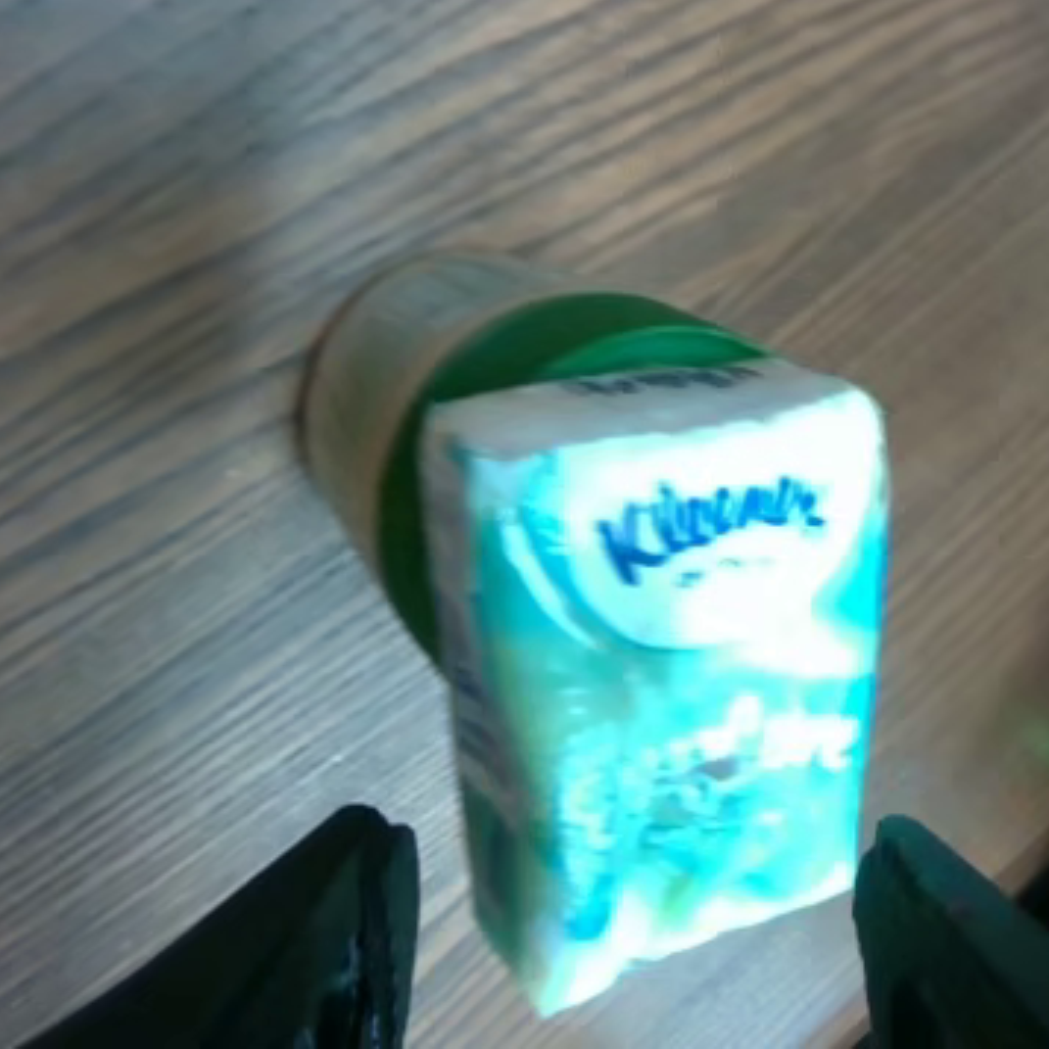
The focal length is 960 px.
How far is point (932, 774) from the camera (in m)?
0.328
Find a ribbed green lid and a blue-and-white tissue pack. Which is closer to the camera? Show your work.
Ribbed green lid: pixel (580, 333), depth ~ 12.1 cm
Blue-and-white tissue pack: pixel (653, 500), depth ~ 10.1 cm
Depths: 10.1 < 12.1
Answer: blue-and-white tissue pack
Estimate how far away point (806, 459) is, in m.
0.107
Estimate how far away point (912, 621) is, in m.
0.295
